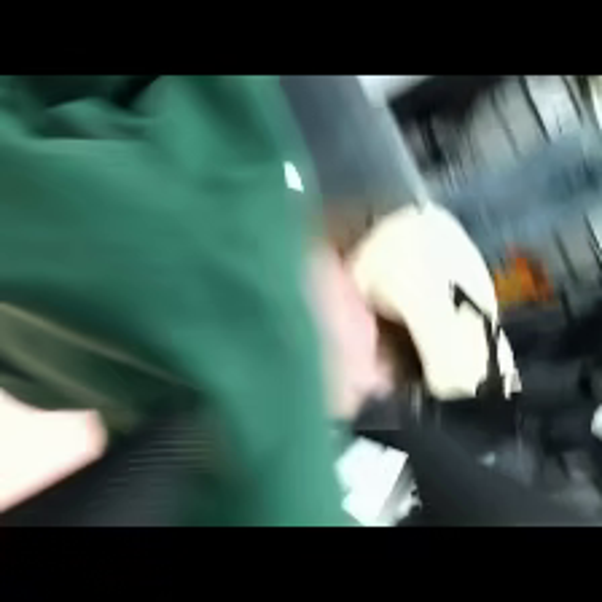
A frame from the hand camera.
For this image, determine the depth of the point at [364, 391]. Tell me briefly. Approximately 33 inches.
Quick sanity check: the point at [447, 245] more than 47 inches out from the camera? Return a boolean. False
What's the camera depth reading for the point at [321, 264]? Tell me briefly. Roughly 33 inches.
